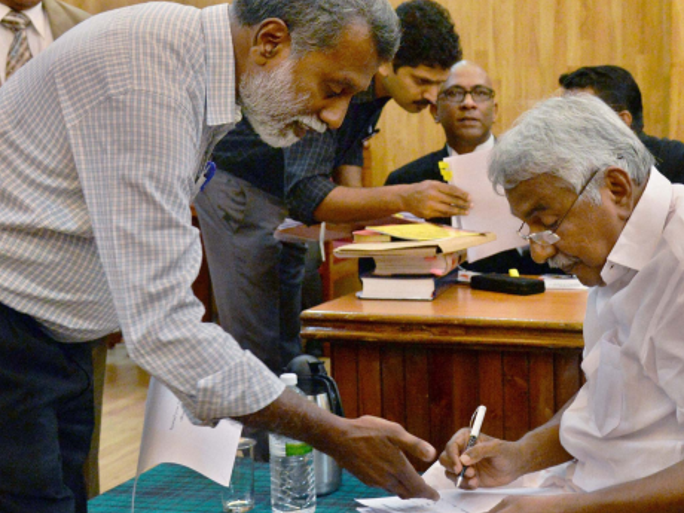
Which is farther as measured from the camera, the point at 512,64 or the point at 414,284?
the point at 512,64

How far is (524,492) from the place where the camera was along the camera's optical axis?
156 centimetres

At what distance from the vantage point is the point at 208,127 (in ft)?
4.69

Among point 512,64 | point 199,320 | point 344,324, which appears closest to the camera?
point 199,320

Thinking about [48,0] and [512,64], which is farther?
[512,64]

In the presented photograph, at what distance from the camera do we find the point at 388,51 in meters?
1.41

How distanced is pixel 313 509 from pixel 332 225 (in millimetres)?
1129

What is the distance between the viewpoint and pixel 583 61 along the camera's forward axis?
20.3 feet

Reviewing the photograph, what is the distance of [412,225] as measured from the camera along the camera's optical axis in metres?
2.68

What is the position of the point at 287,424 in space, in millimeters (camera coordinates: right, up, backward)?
(-70, -219, -1331)

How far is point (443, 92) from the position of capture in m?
3.33

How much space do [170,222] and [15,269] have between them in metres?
0.26

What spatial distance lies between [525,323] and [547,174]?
0.90 meters

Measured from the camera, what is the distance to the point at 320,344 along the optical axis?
5106 millimetres

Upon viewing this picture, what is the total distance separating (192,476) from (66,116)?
3.21ft

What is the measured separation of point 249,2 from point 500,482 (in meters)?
0.84

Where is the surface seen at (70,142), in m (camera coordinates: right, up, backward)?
(-0.34, 0.14, -1.32)

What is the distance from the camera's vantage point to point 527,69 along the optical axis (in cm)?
633

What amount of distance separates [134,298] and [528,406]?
4.30ft

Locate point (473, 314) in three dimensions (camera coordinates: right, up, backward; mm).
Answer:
(310, -137, -2365)

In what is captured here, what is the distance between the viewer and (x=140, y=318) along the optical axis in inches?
50.3

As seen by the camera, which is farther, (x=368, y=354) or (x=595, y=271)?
(x=368, y=354)

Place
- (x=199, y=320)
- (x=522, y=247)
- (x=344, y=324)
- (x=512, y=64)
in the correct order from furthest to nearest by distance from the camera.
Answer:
(x=512, y=64) → (x=522, y=247) → (x=344, y=324) → (x=199, y=320)
